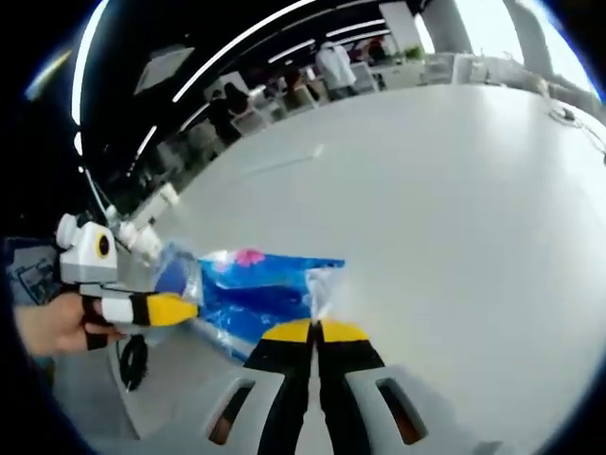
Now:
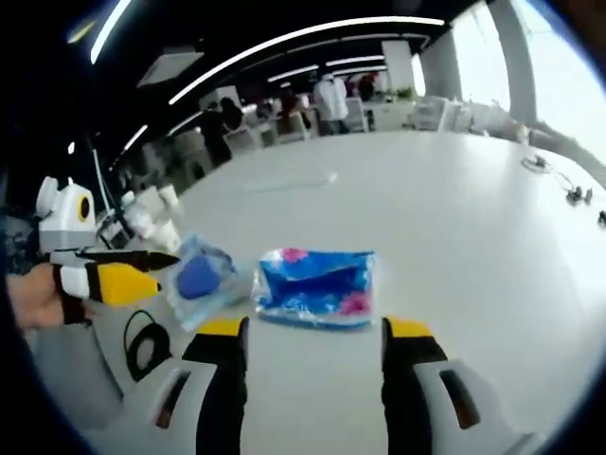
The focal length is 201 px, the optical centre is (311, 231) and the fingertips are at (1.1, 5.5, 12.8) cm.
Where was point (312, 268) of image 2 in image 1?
[264, 274]
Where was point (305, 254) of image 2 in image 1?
[262, 257]
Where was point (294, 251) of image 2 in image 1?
[252, 253]
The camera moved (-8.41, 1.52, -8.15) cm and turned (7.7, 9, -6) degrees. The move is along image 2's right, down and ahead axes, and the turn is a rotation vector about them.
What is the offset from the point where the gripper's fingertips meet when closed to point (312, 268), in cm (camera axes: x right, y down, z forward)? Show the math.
In image 1: (264, 274)
Lens distortion: small
With the camera's turn undone = (264, 274) rotated by (-7.7, -9, 6) degrees = (220, 299)
Shift in x = 220 - 312 = -92 px
Pixels from centre = 220 - 311 = -91 px
Depth = (focal length * move right - pixels from centre * move ahead) / shift = (201 * (-8.41) - (-91) * (-8.15)) / (-92) = (-1690.41 - 741.65) / (-92) = -2432.06 / (-92) = 26.4 cm
Right of the camera ≈ 0.2 cm
Down from the camera ≈ 5.0 cm
Offset = (right, down, depth) - fingertips = (0.2, 5.0, 26.4) - (1.1, 5.5, 12.8) = (-0.9, -0.5, 13.6) cm
Between the fingers? no
